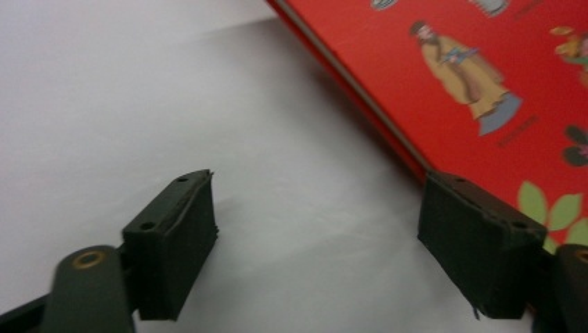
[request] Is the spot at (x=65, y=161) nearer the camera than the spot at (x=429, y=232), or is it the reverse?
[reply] The spot at (x=429, y=232)
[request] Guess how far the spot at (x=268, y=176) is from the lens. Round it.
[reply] 5 inches
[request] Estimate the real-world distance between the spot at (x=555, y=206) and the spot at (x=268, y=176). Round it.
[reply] 4 inches
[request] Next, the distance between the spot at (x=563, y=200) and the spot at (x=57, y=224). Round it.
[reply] 7 inches
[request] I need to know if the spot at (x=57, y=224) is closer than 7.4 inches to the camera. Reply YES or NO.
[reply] YES
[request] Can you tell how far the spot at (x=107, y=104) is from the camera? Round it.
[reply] 5 inches
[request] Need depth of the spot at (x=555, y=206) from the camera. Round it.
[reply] 4 inches
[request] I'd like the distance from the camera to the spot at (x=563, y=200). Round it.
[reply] 4 inches
